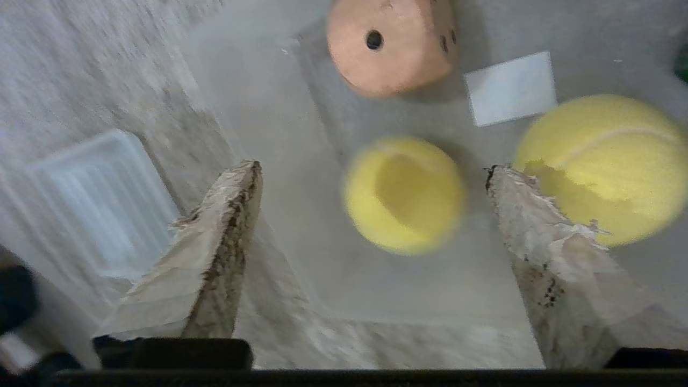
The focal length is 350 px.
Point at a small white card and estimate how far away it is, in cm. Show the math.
Location: (511, 89)
Edges: (505, 62), (518, 118)
Apparent size = sqrt((518 - 505)**2 + (118 - 62)**2) = 57 px
True size ~ 3.1 cm
Distance = focal length * true size / apparent size = 350 * 3.1 / 57 = 19.0 cm
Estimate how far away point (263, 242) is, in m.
0.341
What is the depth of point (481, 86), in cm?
19.2
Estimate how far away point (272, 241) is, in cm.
33.4
